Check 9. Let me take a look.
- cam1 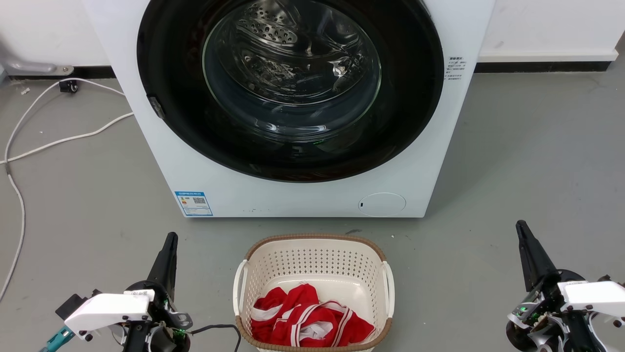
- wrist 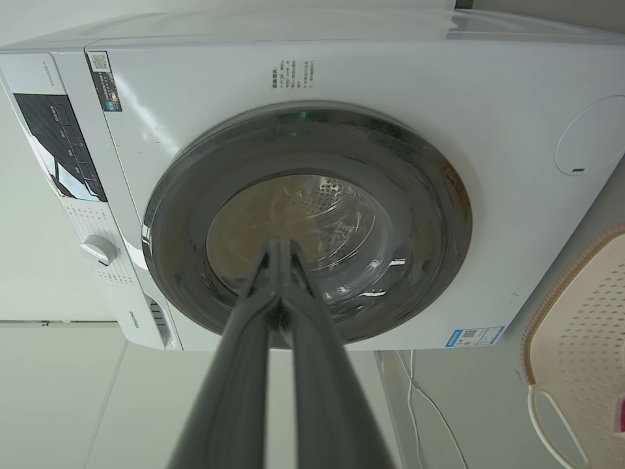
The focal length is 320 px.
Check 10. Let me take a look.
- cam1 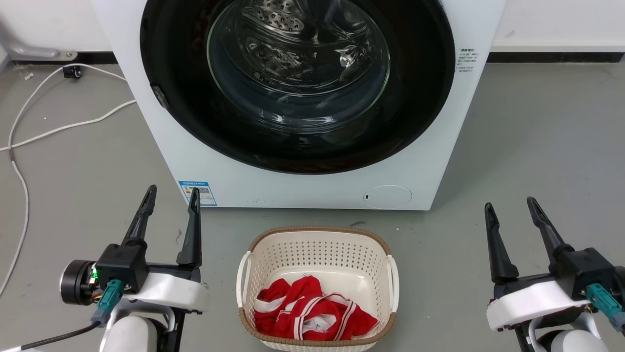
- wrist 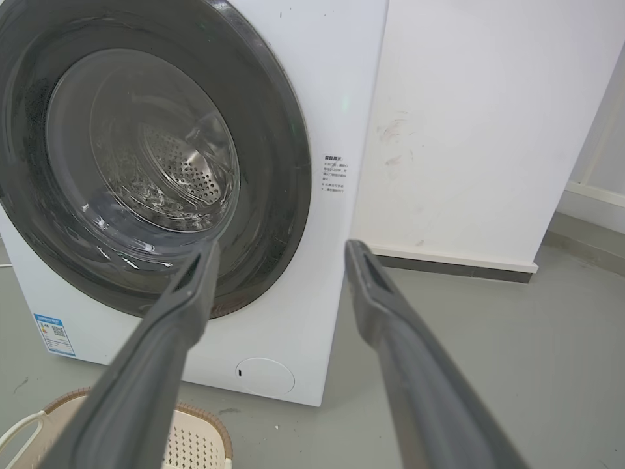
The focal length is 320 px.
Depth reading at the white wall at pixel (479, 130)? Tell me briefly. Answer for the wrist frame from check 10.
Around 94.2 cm.

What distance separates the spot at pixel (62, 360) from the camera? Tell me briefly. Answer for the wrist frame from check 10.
66.7 cm, roughly.

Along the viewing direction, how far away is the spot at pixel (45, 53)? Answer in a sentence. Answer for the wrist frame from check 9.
The spot at pixel (45, 53) sits about 31.4 cm away.

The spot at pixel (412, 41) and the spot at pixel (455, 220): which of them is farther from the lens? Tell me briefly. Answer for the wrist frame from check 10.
Farther: the spot at pixel (455, 220)

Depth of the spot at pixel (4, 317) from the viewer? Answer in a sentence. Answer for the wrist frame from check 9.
It's about 130.1 cm away.

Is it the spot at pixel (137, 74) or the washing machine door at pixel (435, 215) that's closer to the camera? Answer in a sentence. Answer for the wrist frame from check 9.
The spot at pixel (137, 74) is in front.

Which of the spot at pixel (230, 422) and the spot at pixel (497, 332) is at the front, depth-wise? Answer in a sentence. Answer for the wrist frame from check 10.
Pretty sure it's the spot at pixel (230, 422).

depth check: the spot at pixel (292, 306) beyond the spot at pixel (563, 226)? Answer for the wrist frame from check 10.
Nope

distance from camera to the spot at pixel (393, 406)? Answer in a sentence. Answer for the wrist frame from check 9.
I'd say 133.3 cm.

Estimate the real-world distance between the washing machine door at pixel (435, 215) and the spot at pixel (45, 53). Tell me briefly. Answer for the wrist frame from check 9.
About 51.6 cm.

